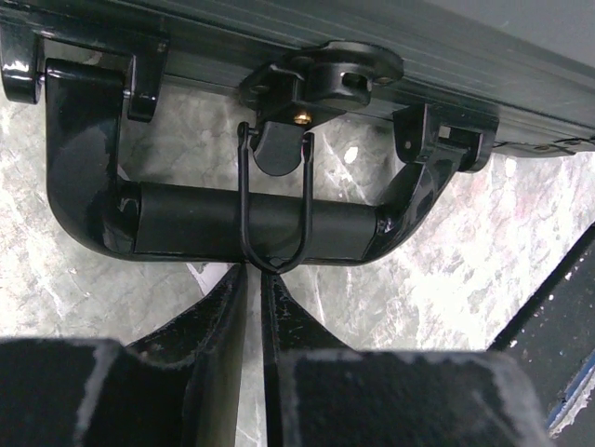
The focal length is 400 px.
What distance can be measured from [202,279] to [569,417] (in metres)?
0.247

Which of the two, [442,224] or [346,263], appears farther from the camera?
[442,224]

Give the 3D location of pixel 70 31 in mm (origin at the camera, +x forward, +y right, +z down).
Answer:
(87, -51, -43)

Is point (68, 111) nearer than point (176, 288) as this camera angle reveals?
Yes

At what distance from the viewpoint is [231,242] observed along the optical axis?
133 mm

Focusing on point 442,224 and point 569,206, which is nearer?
point 442,224

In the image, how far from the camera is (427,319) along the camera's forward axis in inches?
8.01

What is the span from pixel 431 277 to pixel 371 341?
0.150ft

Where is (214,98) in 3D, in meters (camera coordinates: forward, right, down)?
(0.148, -0.031, -0.047)

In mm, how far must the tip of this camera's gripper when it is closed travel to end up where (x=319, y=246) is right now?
26

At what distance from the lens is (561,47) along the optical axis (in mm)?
94

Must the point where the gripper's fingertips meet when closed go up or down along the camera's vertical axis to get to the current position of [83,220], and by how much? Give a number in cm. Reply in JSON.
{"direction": "up", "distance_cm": 1.9}

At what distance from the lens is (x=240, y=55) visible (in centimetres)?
10.5

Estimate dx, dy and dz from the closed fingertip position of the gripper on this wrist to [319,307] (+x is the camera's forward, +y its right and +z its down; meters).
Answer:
(0.025, 0.025, 0.018)

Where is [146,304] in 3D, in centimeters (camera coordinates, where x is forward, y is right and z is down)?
(13.9, -5.4, 2.9)

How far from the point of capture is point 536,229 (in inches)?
9.53

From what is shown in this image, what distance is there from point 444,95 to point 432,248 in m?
0.095

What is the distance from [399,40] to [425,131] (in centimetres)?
5.2

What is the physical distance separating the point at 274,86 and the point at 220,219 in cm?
4.4

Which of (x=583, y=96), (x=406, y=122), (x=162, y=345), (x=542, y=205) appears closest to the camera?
(x=162, y=345)

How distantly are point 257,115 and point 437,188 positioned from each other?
0.247 feet

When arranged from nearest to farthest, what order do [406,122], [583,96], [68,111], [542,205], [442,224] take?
[68,111] < [583,96] < [406,122] < [442,224] < [542,205]

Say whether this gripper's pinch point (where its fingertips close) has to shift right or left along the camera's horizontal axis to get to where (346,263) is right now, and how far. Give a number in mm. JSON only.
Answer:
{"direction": "right", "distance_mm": 36}

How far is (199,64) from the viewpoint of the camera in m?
0.112

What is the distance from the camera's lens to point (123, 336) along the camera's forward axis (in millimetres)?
136

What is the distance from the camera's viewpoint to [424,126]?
138 mm

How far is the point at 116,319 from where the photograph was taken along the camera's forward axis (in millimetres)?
135
